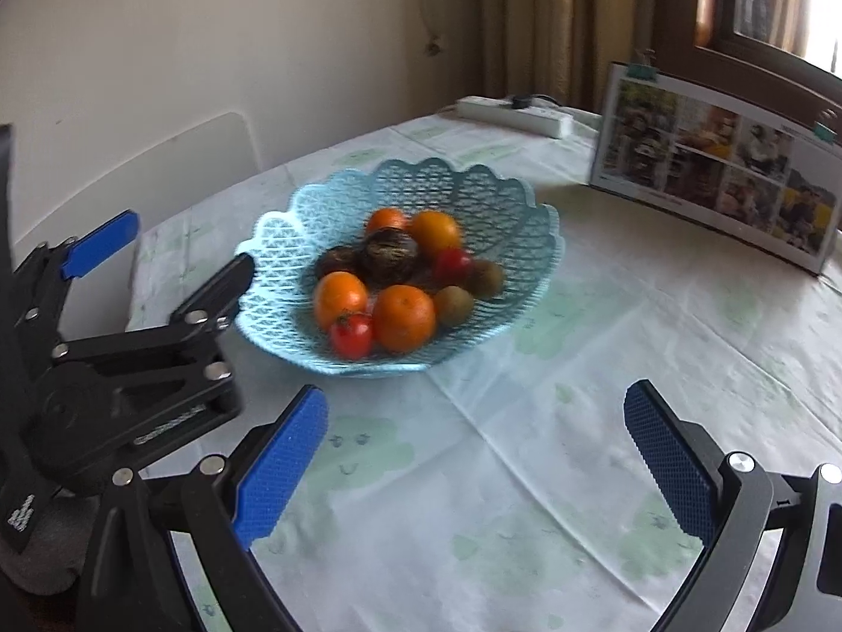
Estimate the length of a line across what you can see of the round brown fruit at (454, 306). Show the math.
Physical span ≈ 2.5 cm
Opposite edges: (450, 285), (458, 325)
Apparent span = √((458 − 450)² + (325 − 285)²) = 41 px
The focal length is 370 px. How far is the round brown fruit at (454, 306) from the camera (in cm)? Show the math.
Depth = focal length × physical span / apparent span = 370 × 2.5 / 41 = 22.6 cm
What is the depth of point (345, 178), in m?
0.295
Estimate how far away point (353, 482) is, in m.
0.162
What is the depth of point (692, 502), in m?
0.063
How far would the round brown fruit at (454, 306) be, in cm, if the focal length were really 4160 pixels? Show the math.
Depth = focal length × physical span / apparent span = 4160 × 2.5 / 41 = 253.7 cm
